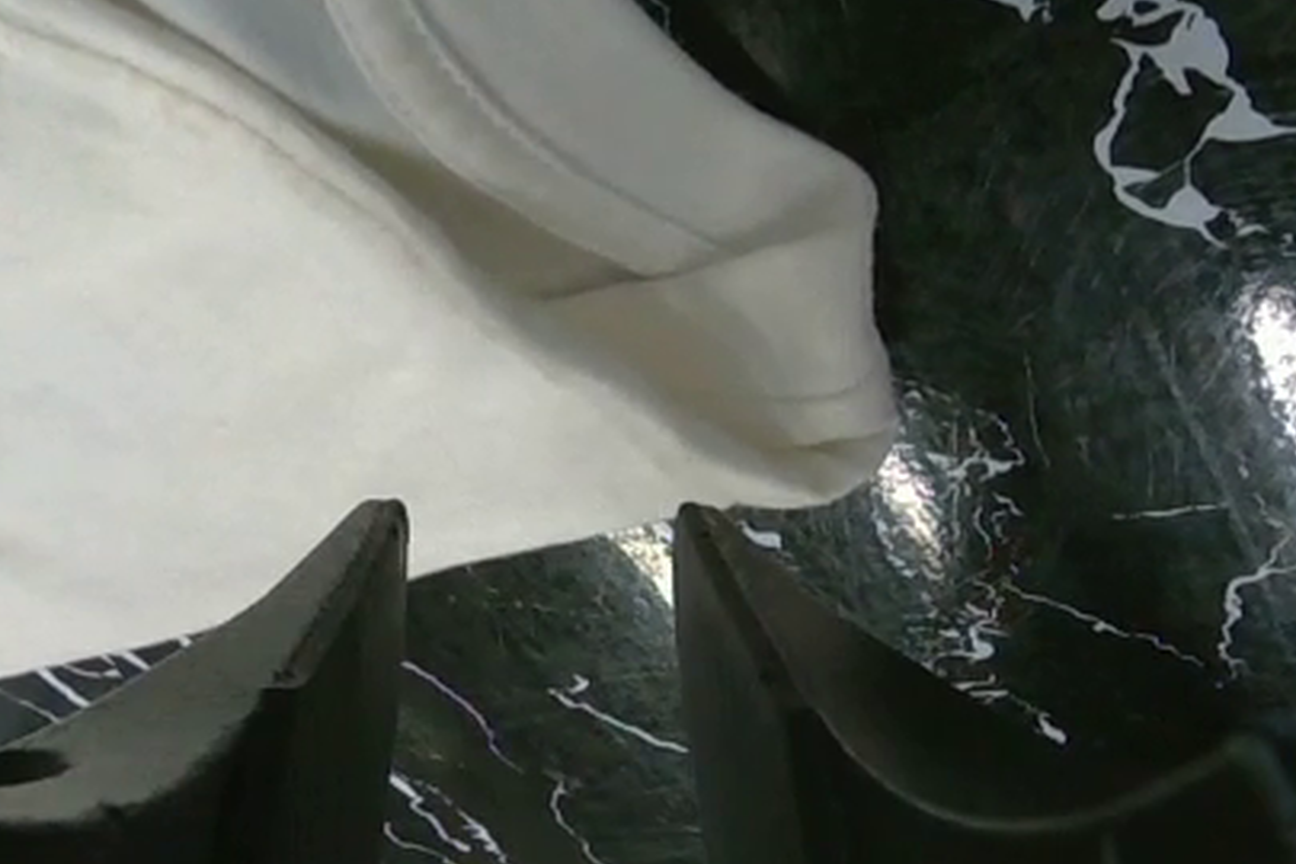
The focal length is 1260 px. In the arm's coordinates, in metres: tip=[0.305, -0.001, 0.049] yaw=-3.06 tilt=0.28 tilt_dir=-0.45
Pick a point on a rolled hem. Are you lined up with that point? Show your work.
Rolled hem: at (795, 356)
Going straight down, the gripper lands at: (579, 399)
Error right in the image ≈ 0.027 m
Error up in the image ≈ 0.007 m
Image right, in the arm's axes = (cos(yaw), sin(yaw)) = (cos(-3.06), sin(-3.06)) = (-0.997, -0.082)
Image up, in the arm's axes = (-sin(yaw), cos(yaw)) = (0.082, -0.997)
Move = error right × image right + error up × image up = 0.027 × (-0.997, -0.082) + 0.007 × (0.082, -0.997) = (-0.026, -0.009) m
Goal = tip + move = (0.305, -0.001) + (-0.026, -0.009) = (0.279, -0.010) m
Distance to move = √((-0.026)² + (-0.009)²) = 0.028 m
Lined up (within 0.02 m)? 0.028 ≥ 0.02, so no
